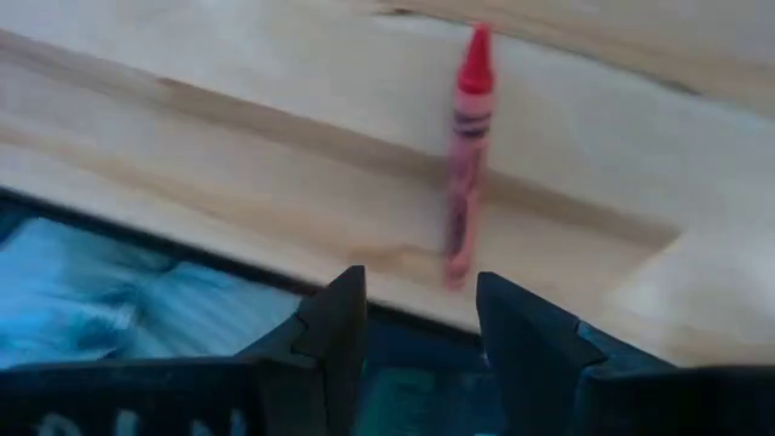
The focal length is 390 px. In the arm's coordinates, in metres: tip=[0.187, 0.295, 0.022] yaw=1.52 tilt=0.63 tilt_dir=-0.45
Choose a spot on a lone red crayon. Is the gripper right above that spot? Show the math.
Lone red crayon: at (466, 144)
Spot straight below the gripper: (450, 214)
Error right in the picture ≈ 0.001 m
Error up in the picture ≈ 0.028 m
Picture right, in the arm's axes = (cos(yaw), sin(yaw)) = (cos(1.52), sin(1.52)) = (0.051, 0.999)
Picture up, in the arm's axes = (-sin(yaw), cos(yaw)) = (-0.999, 0.051)
Move = error right × picture right + error up × picture up = 0.001 × (0.051, 0.999) + 0.028 × (-0.999, 0.051) = (-0.028, 0.002) m
Target = tip + move = (0.187, 0.295) + (-0.028, 0.002) = (0.159, 0.297) m
Length of the move = √((-0.028)² + 0.002²) = 0.028 m
Lined up (within 0.02 m)? 0.028 ≥ 0.02, so no
